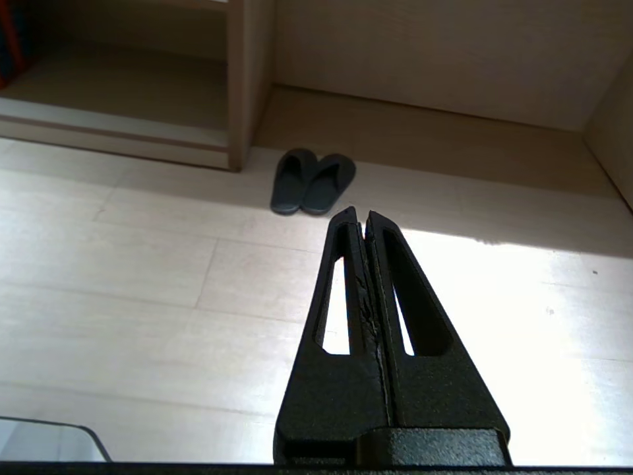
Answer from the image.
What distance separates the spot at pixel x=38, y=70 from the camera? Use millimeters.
It's 1247 millimeters away.

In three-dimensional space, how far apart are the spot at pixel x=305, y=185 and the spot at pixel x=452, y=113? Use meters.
Somewhere around 0.735 meters.

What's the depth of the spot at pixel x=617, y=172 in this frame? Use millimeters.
Around 1321 millimeters.

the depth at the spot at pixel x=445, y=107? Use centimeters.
It's about 152.0 centimeters away.

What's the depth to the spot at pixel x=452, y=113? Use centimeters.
Approximately 152.8 centimeters.

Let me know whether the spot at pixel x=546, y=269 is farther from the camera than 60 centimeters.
Yes.

